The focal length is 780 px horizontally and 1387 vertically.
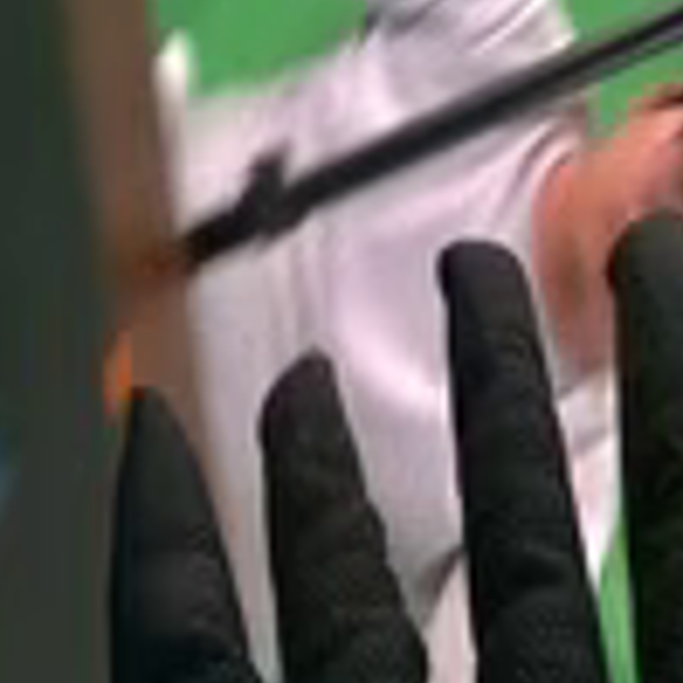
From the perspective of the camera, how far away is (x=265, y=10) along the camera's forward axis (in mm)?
1309

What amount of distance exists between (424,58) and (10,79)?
51.0 centimetres

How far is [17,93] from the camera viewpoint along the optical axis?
1.194 ft

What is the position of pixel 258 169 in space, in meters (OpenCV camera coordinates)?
(-0.053, -0.065, 0.543)

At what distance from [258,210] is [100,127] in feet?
0.413

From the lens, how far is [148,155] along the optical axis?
0.501m

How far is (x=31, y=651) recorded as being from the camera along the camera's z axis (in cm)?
30.9

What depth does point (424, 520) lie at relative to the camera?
787 mm

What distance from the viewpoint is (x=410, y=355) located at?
2.554ft

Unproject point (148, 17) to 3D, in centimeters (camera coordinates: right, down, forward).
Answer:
(-12.2, -11.8, 53.7)

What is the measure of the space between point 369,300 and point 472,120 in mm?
274

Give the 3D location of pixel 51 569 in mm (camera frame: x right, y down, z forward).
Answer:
(-113, 51, 331)

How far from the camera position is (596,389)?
756mm

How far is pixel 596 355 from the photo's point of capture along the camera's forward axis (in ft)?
2.400

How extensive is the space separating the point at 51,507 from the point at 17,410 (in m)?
0.027

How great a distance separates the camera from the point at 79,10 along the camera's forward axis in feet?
1.443
